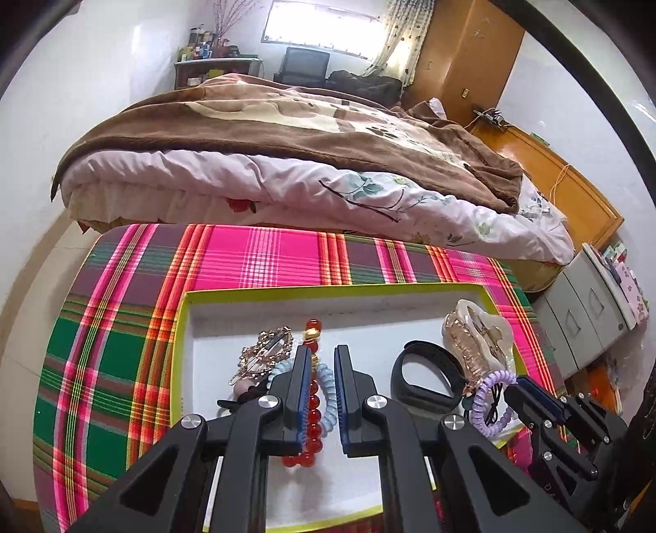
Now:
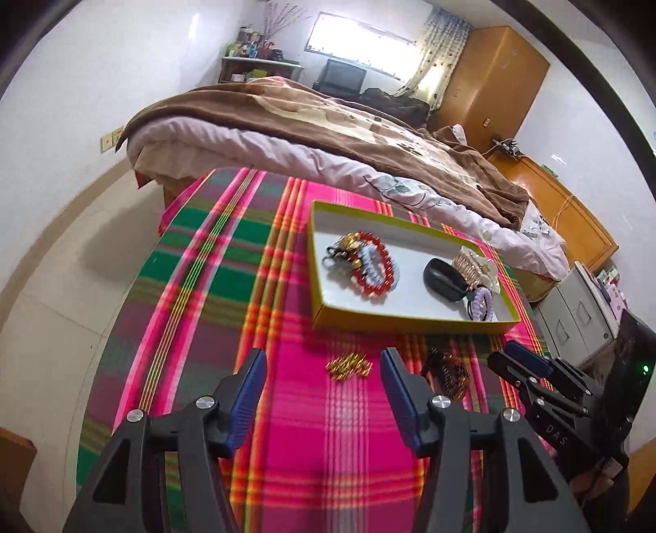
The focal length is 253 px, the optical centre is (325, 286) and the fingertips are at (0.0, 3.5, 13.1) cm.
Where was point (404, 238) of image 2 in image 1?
[363, 306]
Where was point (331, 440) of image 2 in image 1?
out of view
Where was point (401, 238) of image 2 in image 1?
[358, 308]
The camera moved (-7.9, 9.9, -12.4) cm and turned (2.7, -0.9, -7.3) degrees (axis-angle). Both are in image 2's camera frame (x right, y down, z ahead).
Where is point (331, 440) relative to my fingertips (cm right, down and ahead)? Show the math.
Match in image 1: out of view, so can't triangulate
Depth by eye ≈ 15.2 cm
Right of the camera ≈ 0.4 cm
Down from the camera ≈ 10.7 cm
Offset = (right, down, depth) - fingertips = (0.4, 10.7, 15.2) - (0.0, 3.5, 13.1) = (0.4, 7.2, 2.1) cm
Would the fingertips close on that exact spot? no
